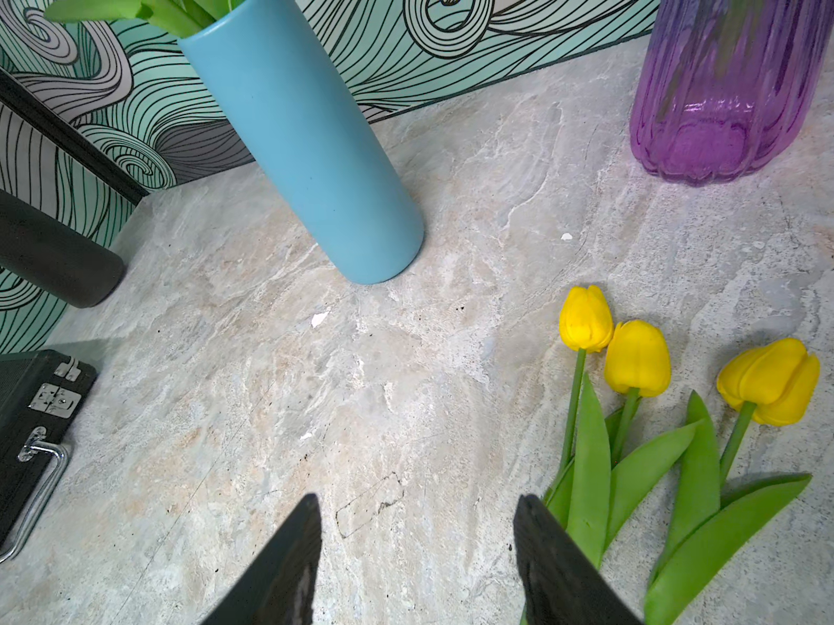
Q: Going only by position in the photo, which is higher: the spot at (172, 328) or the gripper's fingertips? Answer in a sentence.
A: In the photo, the spot at (172, 328) appears higher than the gripper's fingertips.
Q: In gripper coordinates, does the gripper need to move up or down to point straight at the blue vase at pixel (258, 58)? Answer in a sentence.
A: In the end effector's frame, the vertical direction toward the blue vase at pixel (258, 58) is up.
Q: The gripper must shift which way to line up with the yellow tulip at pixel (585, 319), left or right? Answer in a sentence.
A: To reach the yellow tulip at pixel (585, 319), the hand has to go right.
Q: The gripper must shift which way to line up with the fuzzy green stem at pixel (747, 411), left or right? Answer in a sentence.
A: To reach the fuzzy green stem at pixel (747, 411), the hand has to go right.
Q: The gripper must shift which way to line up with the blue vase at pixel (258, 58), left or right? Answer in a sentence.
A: To reach the blue vase at pixel (258, 58), the hand has to go left.
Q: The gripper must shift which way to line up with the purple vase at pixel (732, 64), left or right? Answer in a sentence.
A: To reach the purple vase at pixel (732, 64), the hand has to go right.
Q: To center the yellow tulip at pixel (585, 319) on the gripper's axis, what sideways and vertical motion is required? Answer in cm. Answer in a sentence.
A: Aligning the claw with the yellow tulip at pixel (585, 319) in the tool frame takes 11.3 centimeters right and 2.2 centimeters down.
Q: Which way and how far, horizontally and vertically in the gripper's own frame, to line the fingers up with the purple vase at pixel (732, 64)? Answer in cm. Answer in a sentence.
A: To line the gripper up with the purple vase at pixel (732, 64) in its own frame, it should move 19.6 centimeters right and 11.9 centimeters up.
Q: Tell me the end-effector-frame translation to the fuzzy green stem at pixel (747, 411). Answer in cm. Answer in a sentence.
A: The TCP reaches the fuzzy green stem at pixel (747, 411) after a tool-frame translation of 18.0 centimeters right, 4.3 centimeters down and 8.9 centimeters forward.
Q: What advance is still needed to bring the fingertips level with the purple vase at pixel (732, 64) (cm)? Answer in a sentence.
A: The remaining forward travel before the fingers are even with the purple vase at pixel (732, 64) is 19.9 centimeters.
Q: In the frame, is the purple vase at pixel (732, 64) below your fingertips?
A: No.
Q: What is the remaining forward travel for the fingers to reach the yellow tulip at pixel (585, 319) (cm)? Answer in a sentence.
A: Projected onto the approach axis, the distance from the fingertips to the yellow tulip at pixel (585, 319) comes to 14.9 centimeters.
